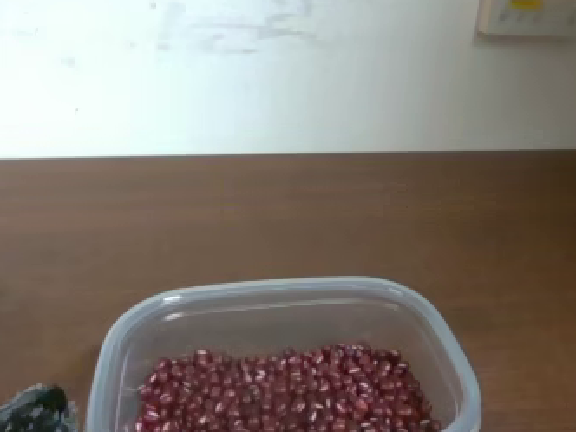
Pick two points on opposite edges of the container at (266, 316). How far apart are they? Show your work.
Actual size ≈ 16.0 cm
Edge pixels: (91, 401), (479, 401)
Apparent size = 479 - 91 = 388 px
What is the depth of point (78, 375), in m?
0.33
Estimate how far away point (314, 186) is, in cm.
57.1
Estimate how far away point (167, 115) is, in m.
0.59
